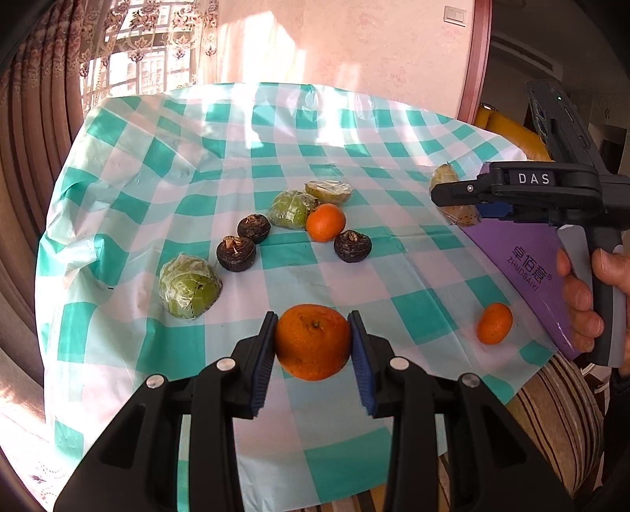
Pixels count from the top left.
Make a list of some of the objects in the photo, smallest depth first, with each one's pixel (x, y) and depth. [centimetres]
1. dark brown dried mushroom: [234, 254], 22.0 cm
2. dark brown dried mushroom: [351, 246], 24.6 cm
3. dark brown dried mushroom: [256, 227], 25.4 cm

